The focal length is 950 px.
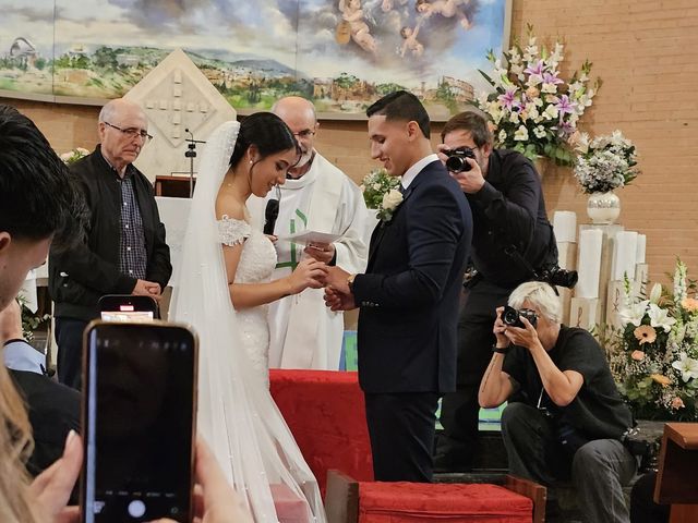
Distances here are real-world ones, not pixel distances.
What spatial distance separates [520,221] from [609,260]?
2.99m

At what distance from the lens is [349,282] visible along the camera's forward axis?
11.4ft

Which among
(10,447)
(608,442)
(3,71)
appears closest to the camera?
(10,447)

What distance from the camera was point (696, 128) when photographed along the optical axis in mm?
7930

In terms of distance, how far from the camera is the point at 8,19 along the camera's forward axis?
8.19 meters

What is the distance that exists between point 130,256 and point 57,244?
3.06 m

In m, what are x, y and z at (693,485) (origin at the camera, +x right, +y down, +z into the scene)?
(1.11, 0.72, 3.05)

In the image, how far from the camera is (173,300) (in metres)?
3.75

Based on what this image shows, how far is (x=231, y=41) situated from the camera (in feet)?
29.0

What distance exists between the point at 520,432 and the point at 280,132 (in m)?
1.71

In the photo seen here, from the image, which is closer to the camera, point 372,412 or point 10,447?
point 10,447

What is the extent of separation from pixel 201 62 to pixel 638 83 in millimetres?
3929

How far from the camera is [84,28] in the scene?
8.49 m

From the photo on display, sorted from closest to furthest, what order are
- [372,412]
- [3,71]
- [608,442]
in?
[372,412] < [608,442] < [3,71]

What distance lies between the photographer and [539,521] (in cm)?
326

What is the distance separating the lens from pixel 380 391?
334 centimetres

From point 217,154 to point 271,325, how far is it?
1618 mm

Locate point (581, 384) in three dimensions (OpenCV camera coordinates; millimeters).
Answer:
(983, 518, 4004)

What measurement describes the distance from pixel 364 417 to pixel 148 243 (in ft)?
4.20

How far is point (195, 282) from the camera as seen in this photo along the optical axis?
349 cm

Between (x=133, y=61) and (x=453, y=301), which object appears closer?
(x=453, y=301)

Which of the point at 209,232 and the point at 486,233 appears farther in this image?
the point at 486,233

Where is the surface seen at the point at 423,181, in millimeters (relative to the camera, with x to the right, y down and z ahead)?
(263, -282, 3340)
